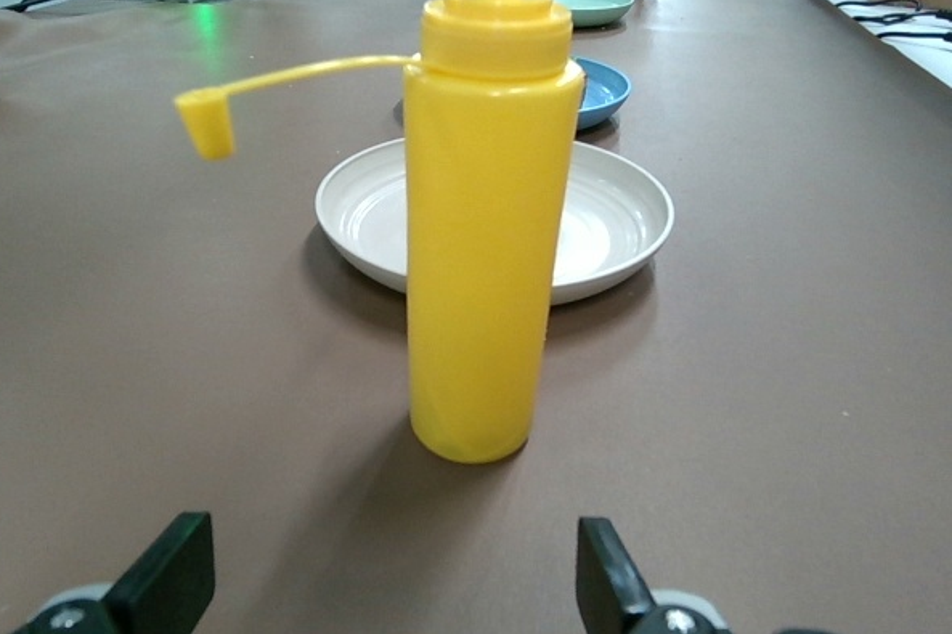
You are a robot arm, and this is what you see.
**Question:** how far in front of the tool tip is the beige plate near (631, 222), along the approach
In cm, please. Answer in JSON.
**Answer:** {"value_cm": 20.4}

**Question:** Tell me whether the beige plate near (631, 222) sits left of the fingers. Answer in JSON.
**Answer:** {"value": false}

